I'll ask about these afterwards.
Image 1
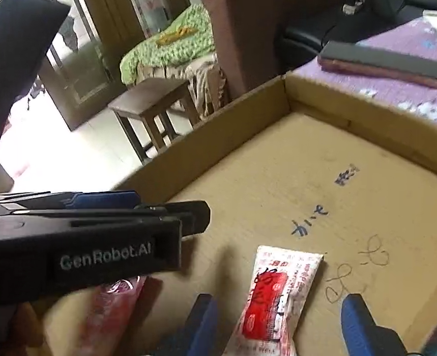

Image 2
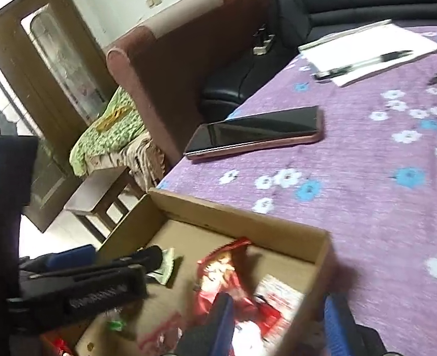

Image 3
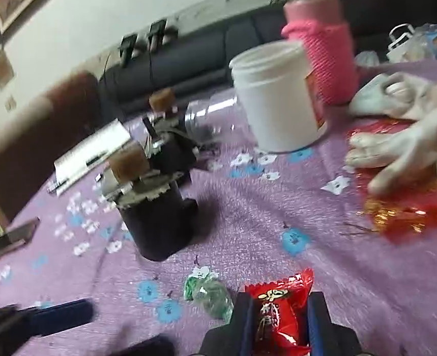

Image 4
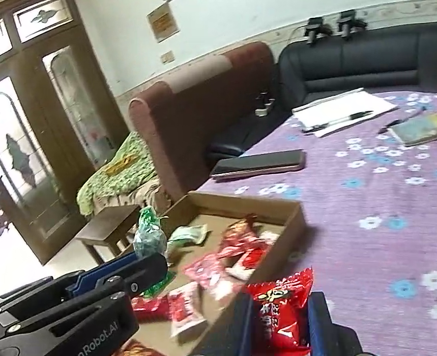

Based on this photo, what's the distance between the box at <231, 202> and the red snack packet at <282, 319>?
32 centimetres
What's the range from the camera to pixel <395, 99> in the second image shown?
31 centimetres
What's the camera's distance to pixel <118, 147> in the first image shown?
214 centimetres
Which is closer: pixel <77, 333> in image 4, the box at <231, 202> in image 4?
pixel <77, 333> in image 4
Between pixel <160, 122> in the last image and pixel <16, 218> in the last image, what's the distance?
221 centimetres
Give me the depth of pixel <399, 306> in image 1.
13 centimetres
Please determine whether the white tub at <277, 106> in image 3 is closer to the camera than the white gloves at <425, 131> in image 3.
no
